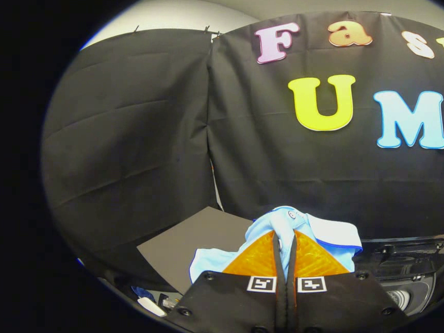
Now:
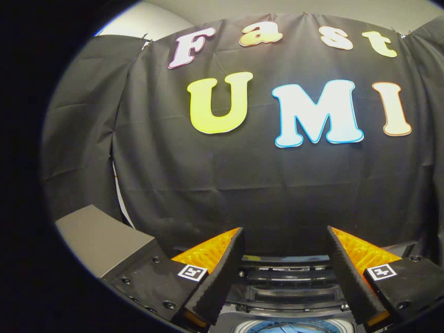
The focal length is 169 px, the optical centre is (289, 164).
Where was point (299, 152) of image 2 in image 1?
[396, 152]
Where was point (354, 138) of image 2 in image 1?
[440, 145]
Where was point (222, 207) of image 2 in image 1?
[324, 196]
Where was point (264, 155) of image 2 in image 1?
[366, 153]
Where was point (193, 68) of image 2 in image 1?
[288, 65]
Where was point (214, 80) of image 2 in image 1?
[316, 80]
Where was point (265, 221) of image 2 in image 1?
[360, 209]
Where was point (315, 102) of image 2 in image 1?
[411, 110]
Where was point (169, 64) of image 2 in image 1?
[258, 59]
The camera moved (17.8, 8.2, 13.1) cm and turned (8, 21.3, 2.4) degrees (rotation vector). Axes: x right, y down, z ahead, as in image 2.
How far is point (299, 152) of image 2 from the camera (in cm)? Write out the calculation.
Same point in image 1: (396, 152)
Lens distortion: too large to triangulate
Depth by eye: about 64.3 cm
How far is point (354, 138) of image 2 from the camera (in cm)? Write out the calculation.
Same point in image 1: (440, 145)
Lens distortion: too large to triangulate
Depth by eye: about 61.9 cm
